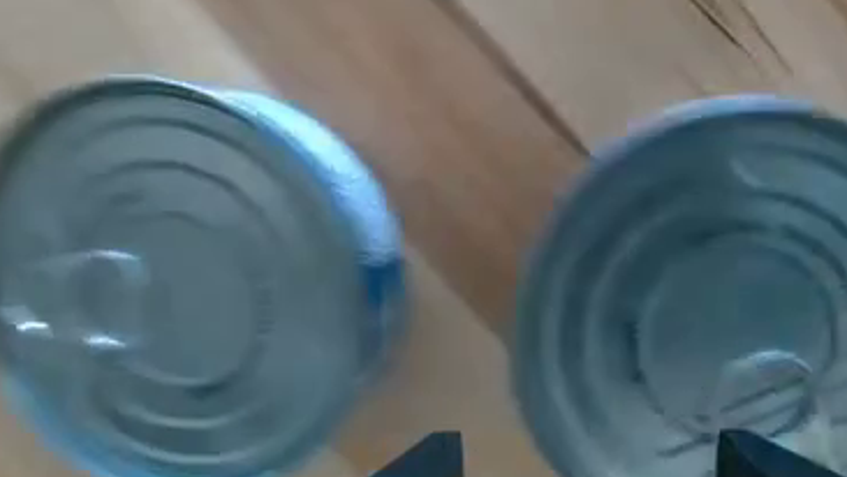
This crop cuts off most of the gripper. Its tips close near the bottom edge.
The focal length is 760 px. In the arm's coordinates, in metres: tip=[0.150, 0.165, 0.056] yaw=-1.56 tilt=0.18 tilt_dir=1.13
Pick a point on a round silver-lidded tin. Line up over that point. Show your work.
Round silver-lidded tin: pixel (183, 258)
Where the gripper would land: (617, 383)
Gap right in the image ≈ -0.088 m
Gap up in the image ≈ 0.021 m
Image right, in the arm's axes = (cos(yaw), sin(yaw)) = (cos(-1.56), sin(-1.56)) = (0.011, -1.000)
Image up, in the arm's axes = (-sin(yaw), cos(yaw)) = (1.000, 0.011)
Move = gap right × image right + gap up × image up = -0.088 × (0.011, -1.000) + 0.021 × (1.000, 0.011) = (0.020, 0.088) m
Goal = tip + move = (0.150, 0.165) + (0.020, 0.088) = (0.170, 0.253) m
Distance to move = √(0.020² + 0.088²) = 0.090 m
Lined up to begin with (within 0.02 m)? 0.090 ≥ 0.02, so no
